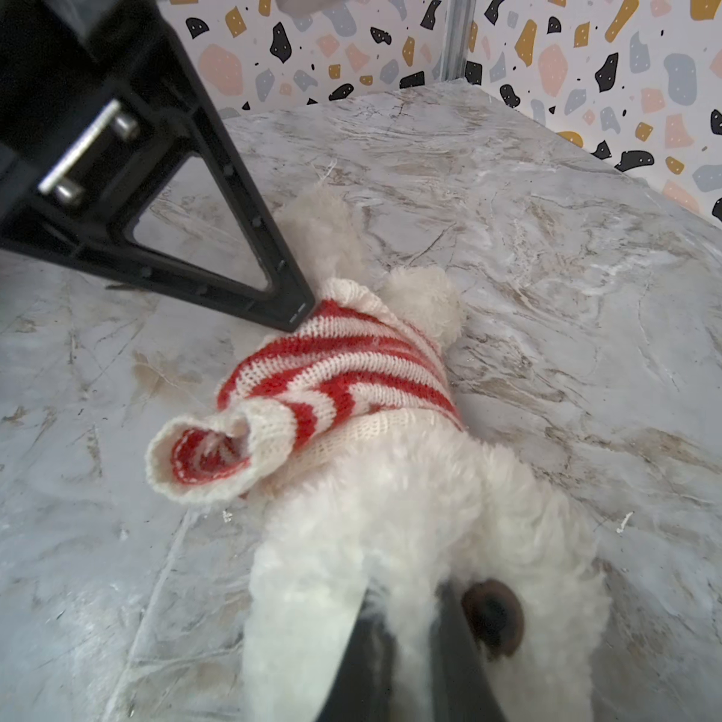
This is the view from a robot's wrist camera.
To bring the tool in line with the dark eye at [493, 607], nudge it right.
